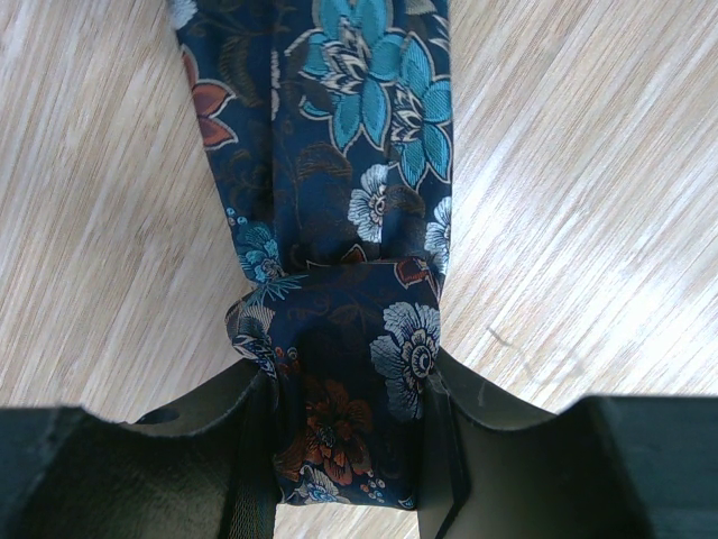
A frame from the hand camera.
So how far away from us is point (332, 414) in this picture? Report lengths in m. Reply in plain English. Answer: From where the picture was taken, point (332, 414) is about 0.106 m away.
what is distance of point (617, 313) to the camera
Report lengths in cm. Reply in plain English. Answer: In camera coordinates, point (617, 313) has a depth of 15.6 cm.
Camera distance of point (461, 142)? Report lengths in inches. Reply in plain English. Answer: Looking through the camera, point (461, 142) is about 5.2 in away.
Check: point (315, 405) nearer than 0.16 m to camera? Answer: Yes
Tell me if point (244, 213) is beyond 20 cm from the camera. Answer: No
